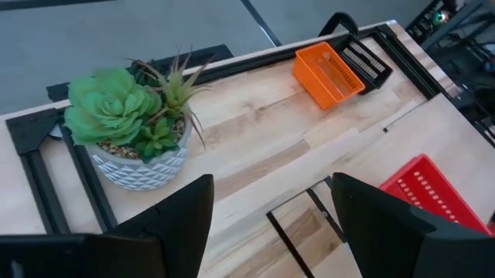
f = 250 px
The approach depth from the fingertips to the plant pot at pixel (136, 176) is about 18.9 cm.
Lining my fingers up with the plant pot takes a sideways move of 15.7 cm left.
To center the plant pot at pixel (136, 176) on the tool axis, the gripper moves 15.7 cm left and 9.7 cm down.
